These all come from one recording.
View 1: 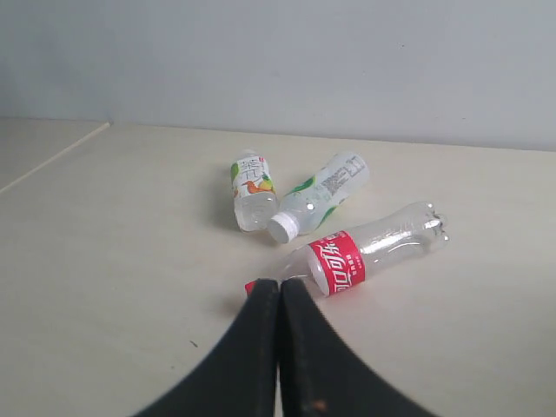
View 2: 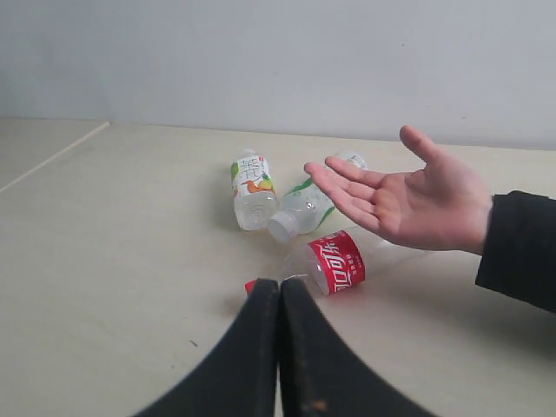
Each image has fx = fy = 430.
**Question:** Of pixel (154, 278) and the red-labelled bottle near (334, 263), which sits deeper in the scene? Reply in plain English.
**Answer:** Of pixel (154, 278) and the red-labelled bottle near (334, 263), the more remote from the camera is pixel (154, 278).

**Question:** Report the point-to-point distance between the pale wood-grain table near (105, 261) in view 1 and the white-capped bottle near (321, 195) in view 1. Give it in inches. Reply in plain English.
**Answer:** Measured point to point, the pale wood-grain table near (105, 261) in view 1 and the white-capped bottle near (321, 195) in view 1 are 13.2 inches apart.

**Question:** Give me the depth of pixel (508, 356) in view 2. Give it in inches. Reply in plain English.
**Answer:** The camera sees pixel (508, 356) in view 2 at a depth of 15.7 inches.

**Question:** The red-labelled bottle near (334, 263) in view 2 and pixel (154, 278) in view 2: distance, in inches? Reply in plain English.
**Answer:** The direct distance between the red-labelled bottle near (334, 263) in view 2 and pixel (154, 278) in view 2 works out to 10.3 inches.

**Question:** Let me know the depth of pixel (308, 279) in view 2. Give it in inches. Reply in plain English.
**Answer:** The range from the camera to pixel (308, 279) in view 2 is 19.0 inches.

